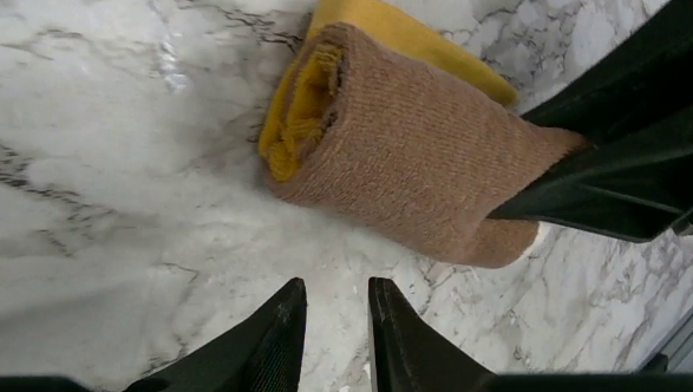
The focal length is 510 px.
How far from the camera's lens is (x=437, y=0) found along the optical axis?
9.80 inches

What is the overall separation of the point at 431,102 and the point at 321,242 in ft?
0.267

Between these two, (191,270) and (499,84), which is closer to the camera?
(191,270)

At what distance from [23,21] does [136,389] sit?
114 mm

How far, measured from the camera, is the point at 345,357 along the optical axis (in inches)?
9.22

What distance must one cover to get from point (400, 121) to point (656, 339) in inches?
22.13

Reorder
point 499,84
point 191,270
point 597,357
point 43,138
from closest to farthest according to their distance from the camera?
point 43,138
point 191,270
point 499,84
point 597,357

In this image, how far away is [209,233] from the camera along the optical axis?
0.182 meters

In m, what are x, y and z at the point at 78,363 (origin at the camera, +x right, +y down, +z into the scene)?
(-0.083, 0.052, 0.157)

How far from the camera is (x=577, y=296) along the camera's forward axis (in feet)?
1.319

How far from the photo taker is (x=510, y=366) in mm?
342

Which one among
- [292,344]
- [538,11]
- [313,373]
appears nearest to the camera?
[292,344]

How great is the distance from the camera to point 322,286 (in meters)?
0.221

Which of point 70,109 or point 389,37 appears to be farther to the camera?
point 389,37

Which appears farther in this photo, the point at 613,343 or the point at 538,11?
the point at 613,343

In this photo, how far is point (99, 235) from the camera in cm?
15.8

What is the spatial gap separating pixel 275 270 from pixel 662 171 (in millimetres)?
159

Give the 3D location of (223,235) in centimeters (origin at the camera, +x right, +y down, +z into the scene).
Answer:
(-4.4, 1.4, 18.6)

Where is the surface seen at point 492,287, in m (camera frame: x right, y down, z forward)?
(0.091, 0.057, 0.314)

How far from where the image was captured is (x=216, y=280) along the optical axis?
0.186 metres

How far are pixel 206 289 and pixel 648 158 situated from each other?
166 millimetres

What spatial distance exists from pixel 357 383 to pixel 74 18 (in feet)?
0.612

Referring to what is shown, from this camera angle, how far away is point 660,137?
0.178 metres
